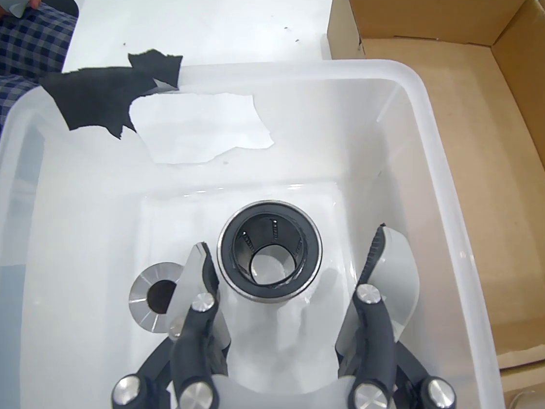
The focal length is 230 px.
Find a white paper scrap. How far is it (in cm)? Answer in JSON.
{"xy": [199, 129], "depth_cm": 13.1}
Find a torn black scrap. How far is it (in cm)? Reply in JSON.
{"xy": [103, 97], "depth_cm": 10.6}
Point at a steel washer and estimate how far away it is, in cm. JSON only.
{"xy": [153, 295], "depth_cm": 12.6}
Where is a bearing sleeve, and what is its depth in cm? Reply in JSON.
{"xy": [272, 252], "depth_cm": 18.3}
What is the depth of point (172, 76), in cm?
10.2
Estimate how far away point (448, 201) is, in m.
0.09
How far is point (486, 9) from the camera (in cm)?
21.1
